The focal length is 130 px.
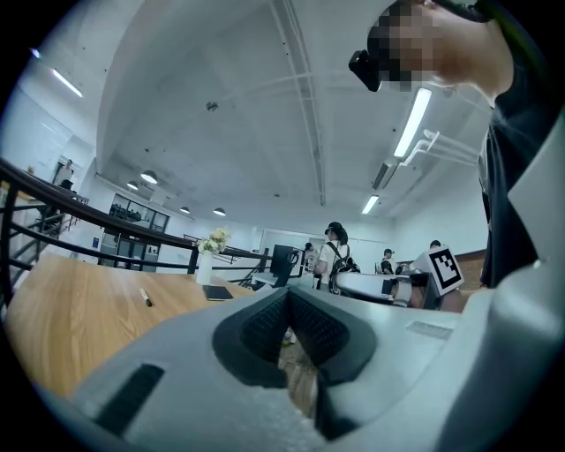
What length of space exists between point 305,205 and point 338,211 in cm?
140.8

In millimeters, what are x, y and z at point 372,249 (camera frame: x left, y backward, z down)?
(-3284, -4629, 1017)

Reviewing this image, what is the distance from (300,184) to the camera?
4.479 meters

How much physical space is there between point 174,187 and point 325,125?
264.80 inches

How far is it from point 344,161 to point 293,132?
4.686ft

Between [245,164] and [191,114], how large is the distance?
203.7 centimetres

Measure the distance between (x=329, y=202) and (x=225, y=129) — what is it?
4.362 m

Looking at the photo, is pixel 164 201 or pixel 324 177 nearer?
pixel 324 177

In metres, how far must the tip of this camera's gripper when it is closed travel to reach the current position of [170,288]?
0.805

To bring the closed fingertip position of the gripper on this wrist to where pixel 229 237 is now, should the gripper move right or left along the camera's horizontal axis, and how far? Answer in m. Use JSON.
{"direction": "left", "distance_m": 0.434}

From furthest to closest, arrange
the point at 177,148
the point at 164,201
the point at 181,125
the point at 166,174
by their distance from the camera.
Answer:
1. the point at 164,201
2. the point at 166,174
3. the point at 177,148
4. the point at 181,125

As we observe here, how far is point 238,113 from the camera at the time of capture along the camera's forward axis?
221.9cm

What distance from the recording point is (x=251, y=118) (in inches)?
92.18

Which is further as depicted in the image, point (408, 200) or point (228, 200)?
point (228, 200)

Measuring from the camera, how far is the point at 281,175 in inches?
163.05

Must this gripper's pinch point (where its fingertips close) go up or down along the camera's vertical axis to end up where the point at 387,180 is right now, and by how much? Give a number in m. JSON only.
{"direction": "up", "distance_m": 0.958}

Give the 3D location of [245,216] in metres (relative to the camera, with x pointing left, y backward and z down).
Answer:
(1.891, -5.894, -0.300)

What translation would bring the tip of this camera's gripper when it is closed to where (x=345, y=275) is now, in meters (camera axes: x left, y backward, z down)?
(-0.073, -0.061, 0.020)

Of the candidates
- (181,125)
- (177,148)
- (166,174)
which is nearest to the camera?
(181,125)

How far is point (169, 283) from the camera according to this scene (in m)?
0.572

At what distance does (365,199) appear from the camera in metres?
4.255

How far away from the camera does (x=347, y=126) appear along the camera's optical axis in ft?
6.789

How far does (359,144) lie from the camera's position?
2366 mm

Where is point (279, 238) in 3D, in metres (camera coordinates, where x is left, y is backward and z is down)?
(0.361, -5.937, 0.698)

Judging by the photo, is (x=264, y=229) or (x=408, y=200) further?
(x=264, y=229)

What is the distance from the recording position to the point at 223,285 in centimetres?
88.8

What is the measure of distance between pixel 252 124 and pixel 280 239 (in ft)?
14.873
